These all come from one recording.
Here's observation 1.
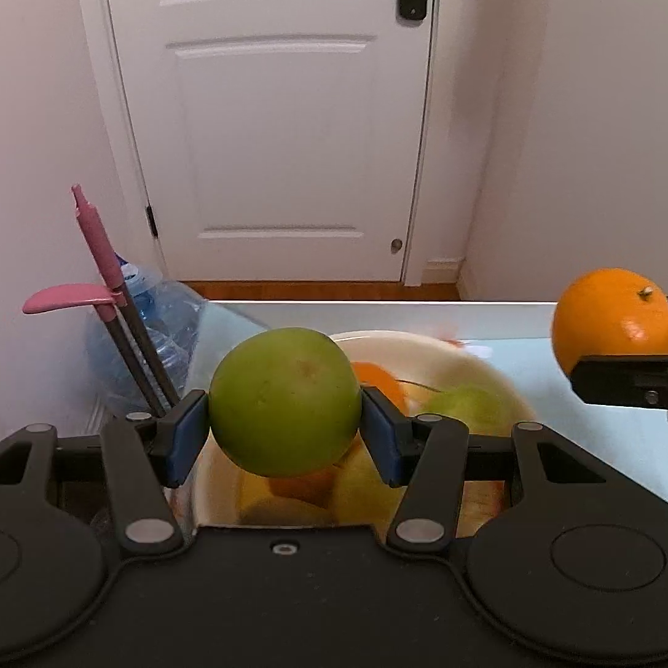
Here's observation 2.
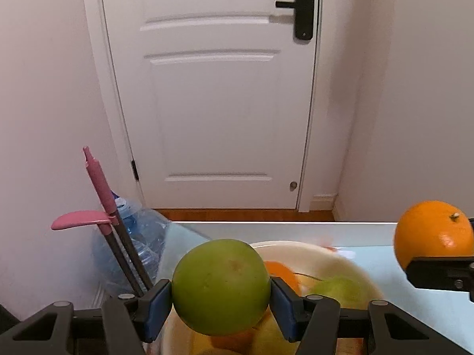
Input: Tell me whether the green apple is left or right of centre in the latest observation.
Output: Right.
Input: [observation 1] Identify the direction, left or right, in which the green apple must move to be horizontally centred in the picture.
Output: Left.
